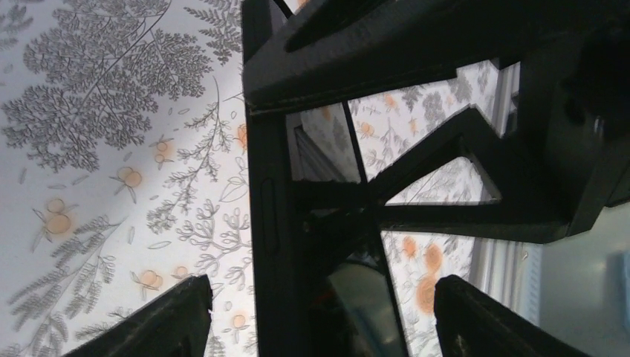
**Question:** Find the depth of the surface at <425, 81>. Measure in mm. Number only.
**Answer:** 66

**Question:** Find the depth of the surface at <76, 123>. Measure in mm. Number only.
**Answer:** 204

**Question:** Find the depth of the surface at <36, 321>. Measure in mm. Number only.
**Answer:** 175

